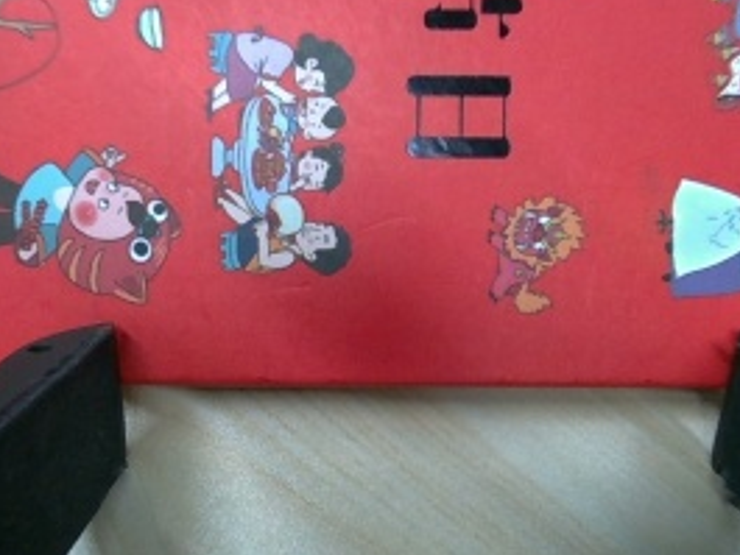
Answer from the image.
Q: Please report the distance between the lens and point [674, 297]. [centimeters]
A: approximately 8.3 cm
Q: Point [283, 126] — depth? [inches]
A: approximately 3.2 in
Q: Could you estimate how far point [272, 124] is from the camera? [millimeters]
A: approximately 81 mm
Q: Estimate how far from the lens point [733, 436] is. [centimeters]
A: approximately 8.0 cm
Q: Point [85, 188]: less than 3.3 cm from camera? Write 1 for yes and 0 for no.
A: 0
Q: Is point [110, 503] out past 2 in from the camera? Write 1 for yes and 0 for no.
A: 1
